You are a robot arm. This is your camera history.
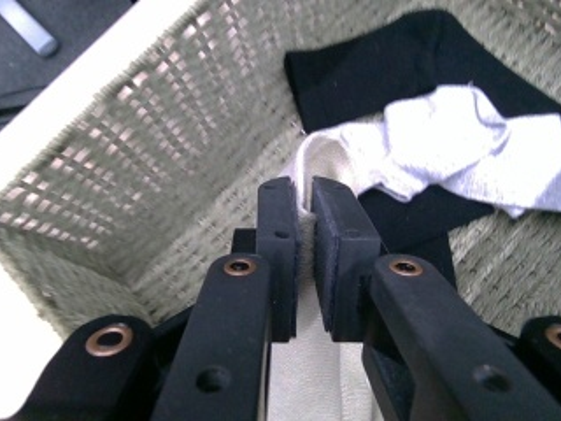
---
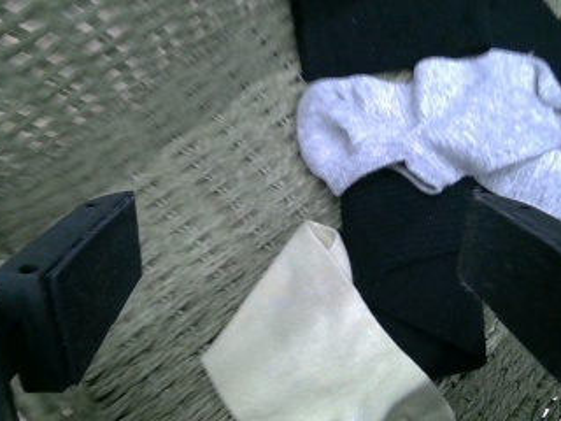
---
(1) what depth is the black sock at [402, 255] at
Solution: Around 18.3 centimetres
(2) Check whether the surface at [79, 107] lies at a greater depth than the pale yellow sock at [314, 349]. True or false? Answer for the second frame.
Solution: True
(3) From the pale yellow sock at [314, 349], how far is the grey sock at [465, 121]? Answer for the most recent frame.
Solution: Around 13.3 centimetres
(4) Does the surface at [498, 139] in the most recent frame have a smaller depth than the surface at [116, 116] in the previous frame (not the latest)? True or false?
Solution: True
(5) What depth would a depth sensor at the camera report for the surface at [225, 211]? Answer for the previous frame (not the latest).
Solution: Around 29.9 centimetres
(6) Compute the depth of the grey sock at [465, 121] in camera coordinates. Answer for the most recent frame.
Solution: Around 19.0 centimetres
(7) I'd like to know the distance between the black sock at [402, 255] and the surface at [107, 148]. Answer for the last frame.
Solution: Around 16.6 centimetres
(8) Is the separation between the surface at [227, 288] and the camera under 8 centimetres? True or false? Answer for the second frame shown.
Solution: False
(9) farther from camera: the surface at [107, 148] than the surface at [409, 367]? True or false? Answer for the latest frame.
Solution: True
